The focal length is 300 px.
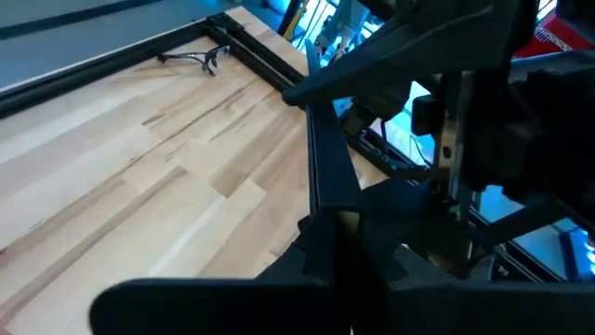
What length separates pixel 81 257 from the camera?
0.326 meters

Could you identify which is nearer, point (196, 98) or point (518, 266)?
point (196, 98)

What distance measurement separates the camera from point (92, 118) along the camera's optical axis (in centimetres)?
42.1

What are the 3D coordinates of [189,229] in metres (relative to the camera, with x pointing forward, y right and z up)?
(0.397, -0.147, -0.078)

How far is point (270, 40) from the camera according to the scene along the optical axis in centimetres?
73.0

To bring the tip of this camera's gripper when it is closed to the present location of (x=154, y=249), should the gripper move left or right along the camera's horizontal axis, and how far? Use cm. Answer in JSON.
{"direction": "left", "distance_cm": 18.7}

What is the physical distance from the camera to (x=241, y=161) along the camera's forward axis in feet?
1.626

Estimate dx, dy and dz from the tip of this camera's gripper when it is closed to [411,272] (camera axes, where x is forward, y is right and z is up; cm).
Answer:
(-4.9, 1.2, -0.1)

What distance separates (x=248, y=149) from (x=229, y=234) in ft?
0.520

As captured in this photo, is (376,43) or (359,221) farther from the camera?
(376,43)

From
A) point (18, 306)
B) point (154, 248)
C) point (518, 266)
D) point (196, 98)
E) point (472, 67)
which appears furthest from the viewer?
point (518, 266)

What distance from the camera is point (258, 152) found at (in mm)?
523

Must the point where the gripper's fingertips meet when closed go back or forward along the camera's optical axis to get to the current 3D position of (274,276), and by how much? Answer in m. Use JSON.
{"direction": "back", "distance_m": 0.052}

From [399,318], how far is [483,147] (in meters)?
0.145

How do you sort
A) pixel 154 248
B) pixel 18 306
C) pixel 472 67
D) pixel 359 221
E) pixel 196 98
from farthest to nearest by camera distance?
pixel 196 98
pixel 154 248
pixel 18 306
pixel 472 67
pixel 359 221

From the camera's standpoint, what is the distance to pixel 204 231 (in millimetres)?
404

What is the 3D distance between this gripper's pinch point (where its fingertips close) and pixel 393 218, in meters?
0.060

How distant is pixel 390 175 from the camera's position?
640mm

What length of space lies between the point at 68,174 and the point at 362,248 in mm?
421

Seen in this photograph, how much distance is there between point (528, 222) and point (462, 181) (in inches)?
19.90

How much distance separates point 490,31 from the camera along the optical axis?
0.396 ft

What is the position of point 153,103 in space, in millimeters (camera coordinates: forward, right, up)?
(482, -235, 107)

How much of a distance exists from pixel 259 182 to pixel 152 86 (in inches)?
9.55

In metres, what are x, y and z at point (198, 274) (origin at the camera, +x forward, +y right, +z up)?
(0.371, -0.126, -0.128)

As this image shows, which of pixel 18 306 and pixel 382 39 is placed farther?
pixel 18 306

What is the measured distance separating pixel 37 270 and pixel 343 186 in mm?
362

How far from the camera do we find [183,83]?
0.534m
